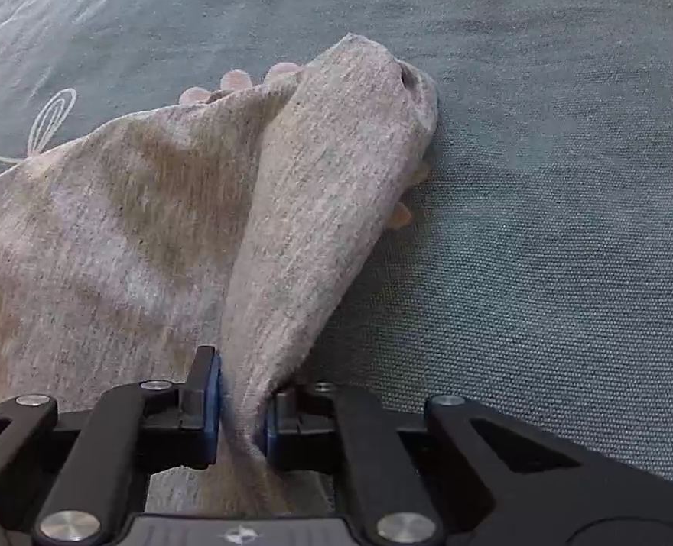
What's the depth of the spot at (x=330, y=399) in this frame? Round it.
About 4 inches.
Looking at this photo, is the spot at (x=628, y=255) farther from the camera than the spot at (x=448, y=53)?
No.
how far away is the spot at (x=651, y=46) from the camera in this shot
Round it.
About 8 inches.
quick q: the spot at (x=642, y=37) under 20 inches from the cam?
Yes.
